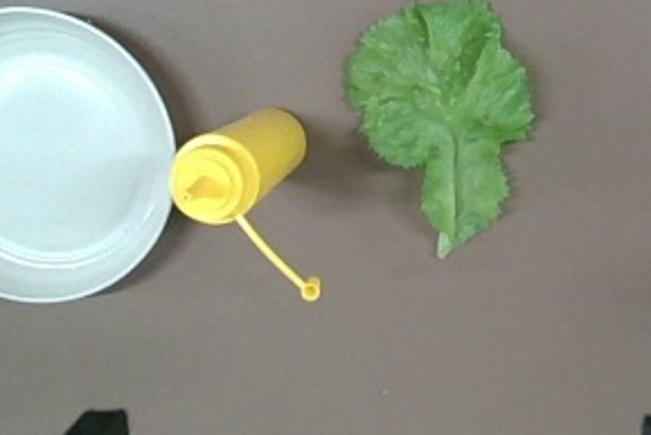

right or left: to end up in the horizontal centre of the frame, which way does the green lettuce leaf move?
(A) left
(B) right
A
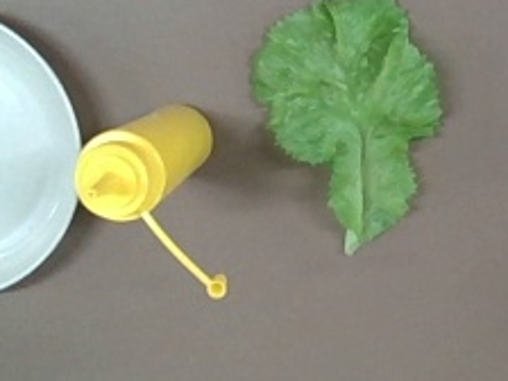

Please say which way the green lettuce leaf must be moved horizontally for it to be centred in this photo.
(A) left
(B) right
A
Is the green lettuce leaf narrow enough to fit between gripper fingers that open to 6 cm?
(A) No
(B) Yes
A
